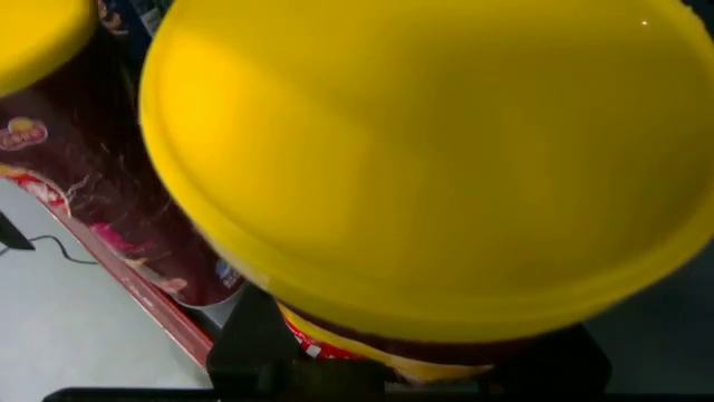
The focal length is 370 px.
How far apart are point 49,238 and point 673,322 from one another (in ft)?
5.473

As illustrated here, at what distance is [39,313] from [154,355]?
1.413 feet

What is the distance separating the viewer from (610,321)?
256 millimetres

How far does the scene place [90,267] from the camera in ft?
4.067

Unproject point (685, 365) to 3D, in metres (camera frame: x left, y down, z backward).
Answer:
(-0.212, 0.106, -0.240)

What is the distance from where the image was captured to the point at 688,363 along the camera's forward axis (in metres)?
0.240

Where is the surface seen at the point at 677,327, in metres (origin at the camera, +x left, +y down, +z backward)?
(-0.219, 0.086, -0.253)

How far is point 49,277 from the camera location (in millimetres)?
1225

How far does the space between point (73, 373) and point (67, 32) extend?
139.1 cm

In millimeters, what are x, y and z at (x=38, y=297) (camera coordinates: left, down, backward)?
(1043, 311, -1198)

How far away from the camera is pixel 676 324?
254mm

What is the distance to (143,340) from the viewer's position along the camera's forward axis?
1123 mm

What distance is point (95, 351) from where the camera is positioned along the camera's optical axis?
1124mm

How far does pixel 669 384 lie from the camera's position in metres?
0.234

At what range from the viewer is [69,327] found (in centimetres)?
115.9
